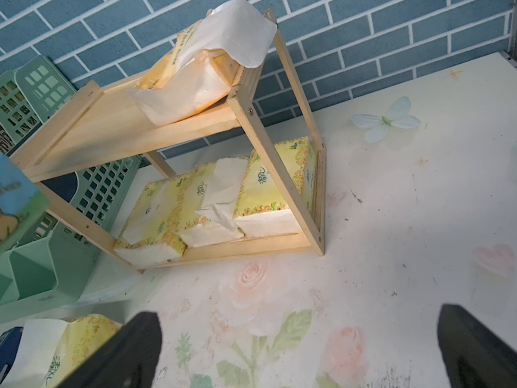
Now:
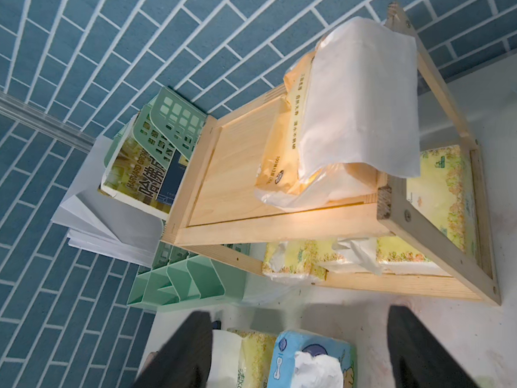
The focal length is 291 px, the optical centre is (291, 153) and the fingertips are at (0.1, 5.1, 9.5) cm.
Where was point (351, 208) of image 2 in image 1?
[210, 110]
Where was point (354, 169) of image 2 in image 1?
[217, 65]
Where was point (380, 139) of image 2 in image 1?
[237, 46]
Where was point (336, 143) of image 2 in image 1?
[206, 44]
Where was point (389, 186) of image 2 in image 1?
[241, 83]
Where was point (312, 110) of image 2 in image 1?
[193, 39]
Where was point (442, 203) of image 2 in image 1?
[290, 171]
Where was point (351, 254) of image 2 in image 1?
[211, 213]
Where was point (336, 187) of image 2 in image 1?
[201, 85]
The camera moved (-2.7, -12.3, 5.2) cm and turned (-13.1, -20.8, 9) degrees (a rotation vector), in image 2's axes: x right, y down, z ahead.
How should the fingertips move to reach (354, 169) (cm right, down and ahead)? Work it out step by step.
Same point in image 1: (217, 65)
Lens distortion: small
With the camera's turn undone = (217, 65) rotated by (13.1, 20.8, -9) degrees = (303, -5)
Shift in y = -5 - 169 = -174 px
Pixels from centre = -5 - 153 = -158 px
Depth = (focal length · move down - pixels from centre · move ahead) / shift = (291 · (-12.3) - (-158) · 5.2) / (-174) = (-3579.3 - (-821.6)) / (-174) = -2757.7 / (-174) = 15.8 cm
Right of the camera = (x - centre x) · depth / focal length = (354 - 291) · 15.8 / 291 = 3.4 cm
Down from the camera = (y - centre y) · depth / focal length = (169 - 153) · 15.8 / 291 = 0.9 cm
Offset = (right, down, depth) - fingertips = (3.4, 0.9, 15.8) - (0.1, 5.1, 9.5) = (3.3, -4.2, 6.3) cm
Between the fingers? no
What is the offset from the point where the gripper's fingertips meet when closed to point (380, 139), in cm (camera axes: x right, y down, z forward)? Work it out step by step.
Same point in image 1: (237, 46)
Lens distortion: small
With the camera's turn undone = (237, 46) rotated by (13.1, 20.8, -9) degrees = (320, -34)
Shift in y = -34 - 139 = -173 px
Pixels from centre = -34 - 153 = -187 px
Depth = (focal length · move down - pixels from centre · move ahead) / shift = (291 · (-12.3) - (-187) · 5.2) / (-173) = (-3579.3 - (-972.4)) / (-173) = -2606.9 / (-173) = 15.1 cm
Right of the camera = (x - centre x) · depth / focal length = (380 - 291) · 15.1 / 291 = 4.6 cm
Down from the camera = (y - centre y) · depth / focal length = (139 - 153) · 15.1 / 291 = -0.7 cm
Offset = (right, down, depth) - fingertips = (4.6, -0.7, 15.1) - (0.1, 5.1, 9.5) = (4.5, -5.8, 5.6) cm
Between the fingers? no
